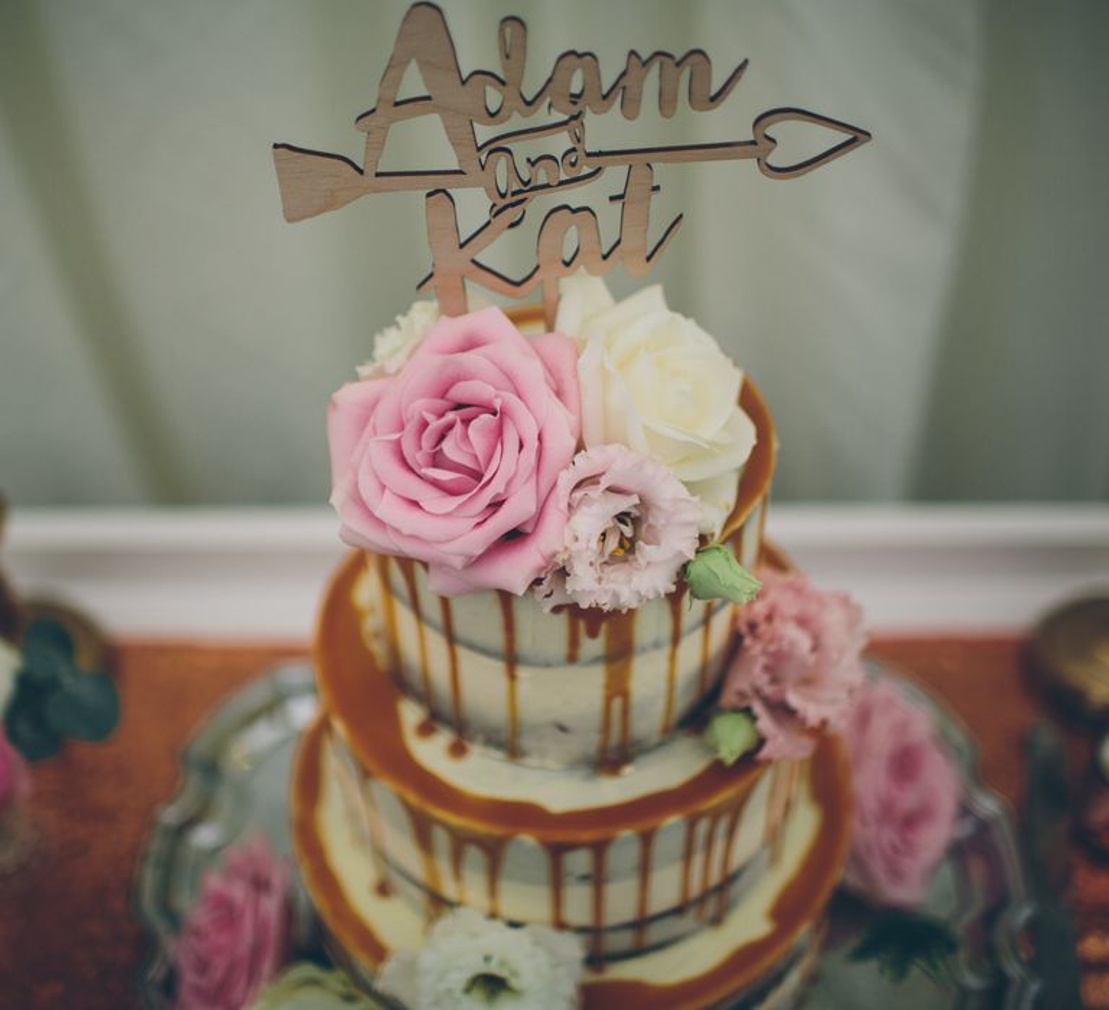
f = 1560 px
is the top cake tier at (562, 648) closer than 40 cm to the camera
Nope.
is the bottom cake tier at (643, 978) closer than 120 cm to the camera
Yep.
is the scalloped glass plate closer than 30 cm to the camera
Nope.
is the spot at (767, 292) closer than 60 cm to the camera
Nope.
is the spot at (31, 385) closer than 160 cm to the camera
Yep.
is the spot at (734, 722) closer than 29 cm to the camera
Nope.
Depth of the spot at (26, 62) from the viewer in centimetres? Reply in plain English.
79.2 cm, roughly.
